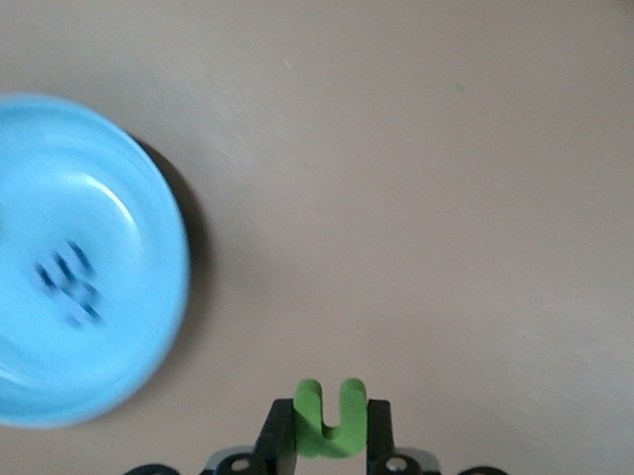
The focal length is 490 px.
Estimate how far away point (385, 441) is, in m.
0.132
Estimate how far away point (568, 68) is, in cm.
29.6
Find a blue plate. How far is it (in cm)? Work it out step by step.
Position in the image: (71, 298)
Opposite edges: (72, 104), (72, 423)
Apparent size = 423 - 104 = 319 px
True size ≈ 19.3 cm
Distance = focal length · true size / apparent size = 490 · 19.3 / 319 = 29.6 cm
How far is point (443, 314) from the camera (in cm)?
30.4
